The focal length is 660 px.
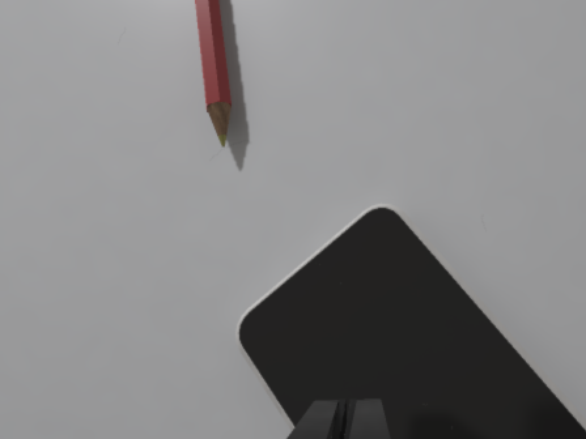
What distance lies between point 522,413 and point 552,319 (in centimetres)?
3.0

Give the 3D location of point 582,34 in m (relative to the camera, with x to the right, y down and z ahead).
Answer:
(0.098, -0.063, 0.211)

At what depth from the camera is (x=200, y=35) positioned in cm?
25.8

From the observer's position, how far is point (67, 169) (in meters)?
0.274

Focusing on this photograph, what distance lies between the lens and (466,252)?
0.669 feet

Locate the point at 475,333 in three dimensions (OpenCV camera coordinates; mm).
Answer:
(53, 33, 188)

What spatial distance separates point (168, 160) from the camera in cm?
25.7

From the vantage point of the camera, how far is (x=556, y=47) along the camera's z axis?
0.213 meters

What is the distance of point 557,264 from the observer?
19.2 centimetres

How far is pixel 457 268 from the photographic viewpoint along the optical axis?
0.204 m

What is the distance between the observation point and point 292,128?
0.793 ft

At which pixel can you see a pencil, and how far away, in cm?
(208, 20), 25.9 cm
